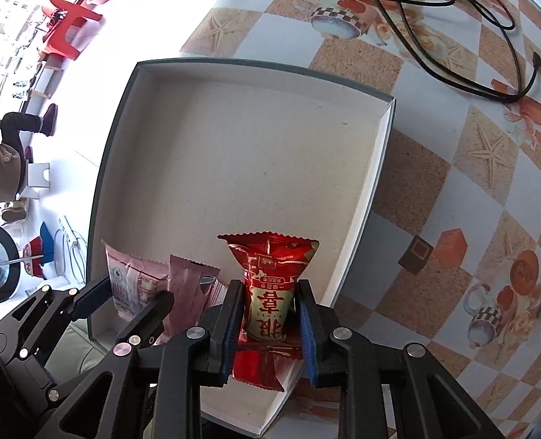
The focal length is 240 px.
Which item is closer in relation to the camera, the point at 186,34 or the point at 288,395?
the point at 288,395

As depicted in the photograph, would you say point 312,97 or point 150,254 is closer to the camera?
point 312,97

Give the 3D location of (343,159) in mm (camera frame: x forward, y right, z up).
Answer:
(156, 49, 41)

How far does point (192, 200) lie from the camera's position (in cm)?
18.1

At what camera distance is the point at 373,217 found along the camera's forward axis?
0.512 ft

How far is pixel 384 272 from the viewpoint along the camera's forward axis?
15.7 centimetres

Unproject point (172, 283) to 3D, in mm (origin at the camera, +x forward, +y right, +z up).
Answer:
(163, -71, -46)

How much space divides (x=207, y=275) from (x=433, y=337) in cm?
18.8

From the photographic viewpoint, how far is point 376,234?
0.16 meters

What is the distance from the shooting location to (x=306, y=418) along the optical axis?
0.17m

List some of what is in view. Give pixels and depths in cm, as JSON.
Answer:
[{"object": "red packet", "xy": [271, 270], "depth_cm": 10.2}]

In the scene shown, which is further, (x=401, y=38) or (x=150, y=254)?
(x=150, y=254)

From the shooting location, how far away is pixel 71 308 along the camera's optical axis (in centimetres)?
11.4

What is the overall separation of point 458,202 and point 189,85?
0.757ft

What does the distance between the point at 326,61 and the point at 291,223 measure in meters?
0.13

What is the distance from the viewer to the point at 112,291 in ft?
0.47

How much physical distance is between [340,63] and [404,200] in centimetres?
11.2

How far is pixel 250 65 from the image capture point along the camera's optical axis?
13.7cm
